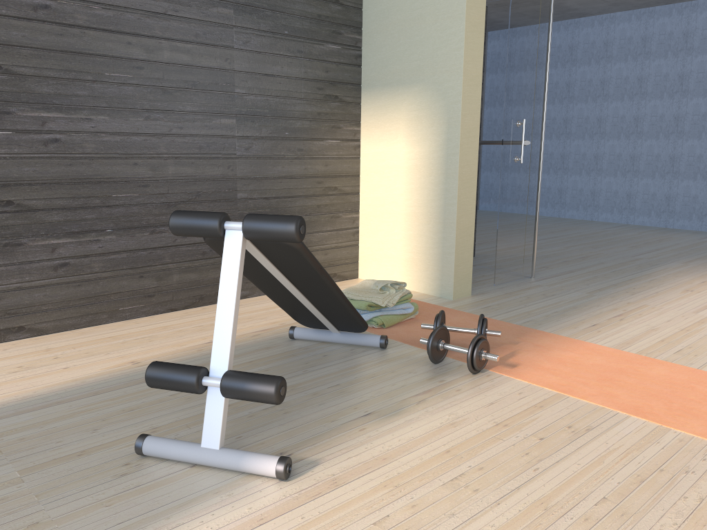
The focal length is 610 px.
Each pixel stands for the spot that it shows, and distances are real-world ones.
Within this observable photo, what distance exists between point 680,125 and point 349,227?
5450 mm

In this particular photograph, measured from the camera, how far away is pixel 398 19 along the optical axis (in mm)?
3997

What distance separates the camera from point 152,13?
324 cm

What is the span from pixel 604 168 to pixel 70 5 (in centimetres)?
730

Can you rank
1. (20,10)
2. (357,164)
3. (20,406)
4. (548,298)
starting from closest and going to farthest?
(20,406) → (20,10) → (548,298) → (357,164)

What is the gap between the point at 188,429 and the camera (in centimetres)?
209

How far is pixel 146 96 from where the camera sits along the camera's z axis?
10.7 feet

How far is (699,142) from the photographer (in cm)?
753

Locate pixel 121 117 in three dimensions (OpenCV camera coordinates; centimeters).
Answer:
(-121, -77, 320)

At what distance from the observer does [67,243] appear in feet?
10.2

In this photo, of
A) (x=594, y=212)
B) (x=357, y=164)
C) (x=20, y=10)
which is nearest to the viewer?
(x=20, y=10)

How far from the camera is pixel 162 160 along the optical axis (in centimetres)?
339

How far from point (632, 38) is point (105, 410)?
8093mm

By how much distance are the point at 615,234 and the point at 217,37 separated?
5396 millimetres

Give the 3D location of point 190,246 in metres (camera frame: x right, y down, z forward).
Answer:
(-0.96, -0.11, 3.58)

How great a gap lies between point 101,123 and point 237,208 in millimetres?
931

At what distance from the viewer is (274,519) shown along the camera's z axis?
5.20ft

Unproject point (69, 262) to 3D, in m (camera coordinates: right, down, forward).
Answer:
(-1.45, -0.01, 3.13)

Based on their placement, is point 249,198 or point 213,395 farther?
point 249,198

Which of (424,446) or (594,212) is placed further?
(594,212)

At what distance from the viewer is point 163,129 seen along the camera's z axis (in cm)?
337

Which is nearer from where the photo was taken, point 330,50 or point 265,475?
point 265,475

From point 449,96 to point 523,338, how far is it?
62.1 inches
